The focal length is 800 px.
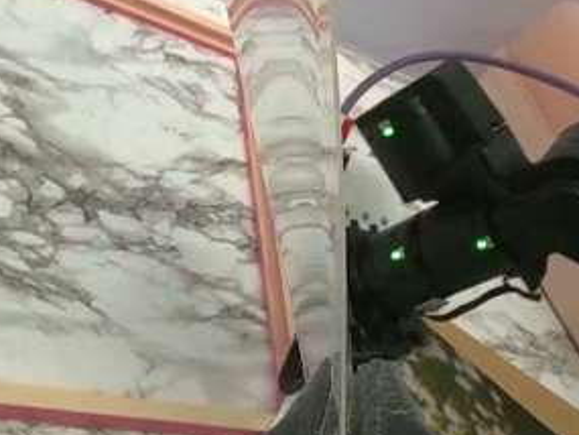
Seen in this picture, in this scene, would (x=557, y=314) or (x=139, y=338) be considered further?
(x=557, y=314)

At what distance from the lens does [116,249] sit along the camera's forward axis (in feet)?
1.994

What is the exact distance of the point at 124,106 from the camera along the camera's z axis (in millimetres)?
705

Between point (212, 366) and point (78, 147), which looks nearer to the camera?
point (212, 366)

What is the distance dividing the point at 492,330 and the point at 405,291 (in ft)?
1.120

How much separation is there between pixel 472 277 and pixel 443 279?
1.7cm

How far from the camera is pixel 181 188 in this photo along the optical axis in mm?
682

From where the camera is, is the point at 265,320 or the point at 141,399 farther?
the point at 265,320

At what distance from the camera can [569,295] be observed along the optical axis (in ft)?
2.785

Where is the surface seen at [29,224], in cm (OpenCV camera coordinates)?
(-17.9, 0.6, 58.2)

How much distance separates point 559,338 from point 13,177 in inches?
22.67

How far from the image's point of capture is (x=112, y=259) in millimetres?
602

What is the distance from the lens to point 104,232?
612 millimetres

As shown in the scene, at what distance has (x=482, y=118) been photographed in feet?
1.467

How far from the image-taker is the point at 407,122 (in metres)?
0.449

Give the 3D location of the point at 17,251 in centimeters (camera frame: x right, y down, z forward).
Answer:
(-18.2, 2.4, 56.4)

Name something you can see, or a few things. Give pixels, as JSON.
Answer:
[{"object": "clear sheet", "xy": [285, 86]}]

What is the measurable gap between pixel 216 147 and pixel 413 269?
0.307 meters
